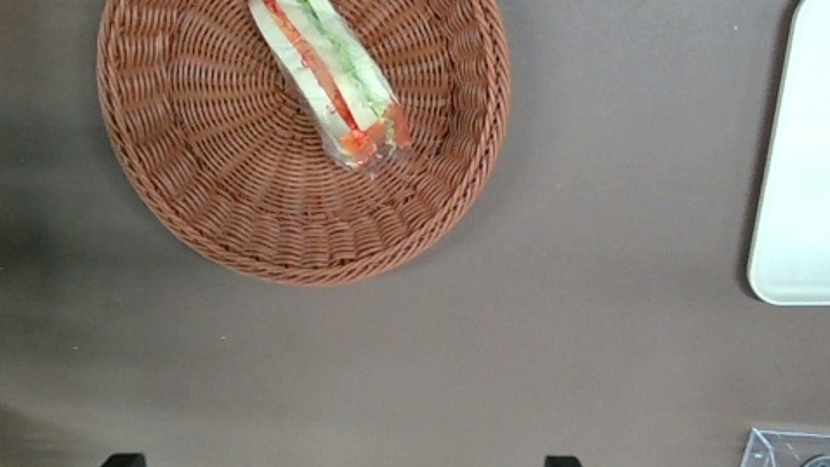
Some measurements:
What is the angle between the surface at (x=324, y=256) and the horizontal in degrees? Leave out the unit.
59
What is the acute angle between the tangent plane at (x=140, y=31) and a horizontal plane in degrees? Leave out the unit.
59
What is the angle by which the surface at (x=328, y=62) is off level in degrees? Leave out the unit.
45
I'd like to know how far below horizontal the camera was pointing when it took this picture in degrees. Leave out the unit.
72
